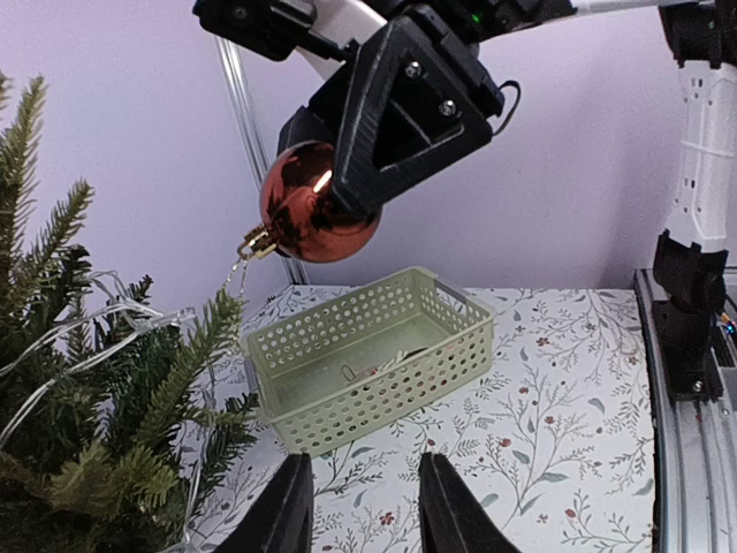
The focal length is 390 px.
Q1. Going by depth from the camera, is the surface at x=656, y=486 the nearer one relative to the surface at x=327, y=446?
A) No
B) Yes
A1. B

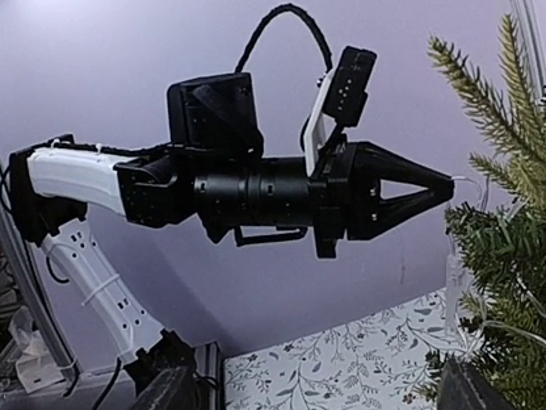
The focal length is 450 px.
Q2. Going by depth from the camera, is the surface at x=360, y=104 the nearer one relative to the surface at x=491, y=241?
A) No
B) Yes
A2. A

